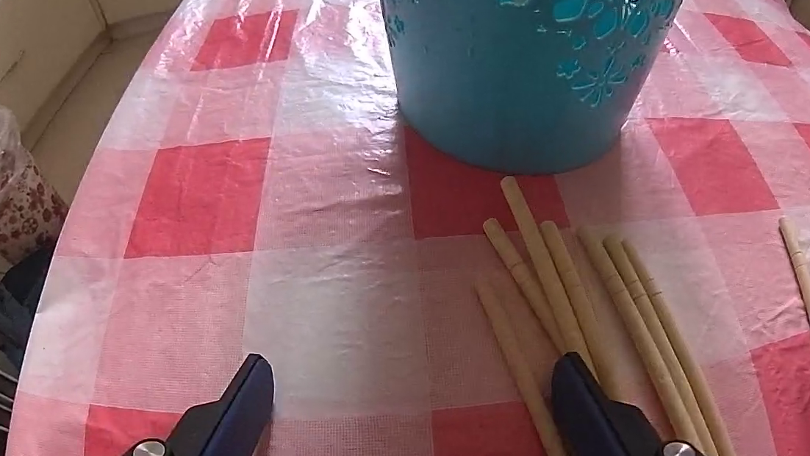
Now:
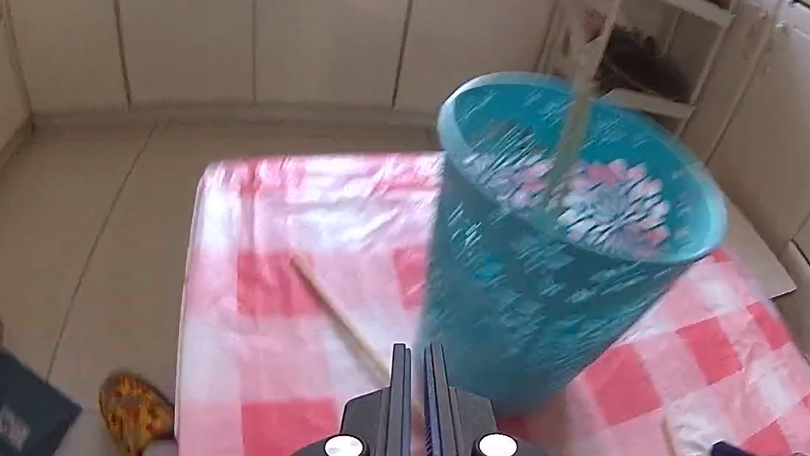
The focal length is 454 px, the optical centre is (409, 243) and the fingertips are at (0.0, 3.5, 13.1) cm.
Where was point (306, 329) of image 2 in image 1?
[266, 72]
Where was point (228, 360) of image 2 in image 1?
[163, 106]
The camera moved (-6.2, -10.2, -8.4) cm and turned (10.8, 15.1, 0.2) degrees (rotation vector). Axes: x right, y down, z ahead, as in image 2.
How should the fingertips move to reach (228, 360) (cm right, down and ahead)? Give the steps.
Same point in image 1: (163, 106)
Lens distortion: too large to triangulate
Depth: about 25.1 cm
Right of the camera: about -10.8 cm
Down from the camera: about 7.0 cm
Offset = (right, down, depth) - fingertips = (-10.8, 7.0, 25.1) - (0.0, 3.5, 13.1) = (-10.8, 3.5, 12.0) cm
Between the fingers? no
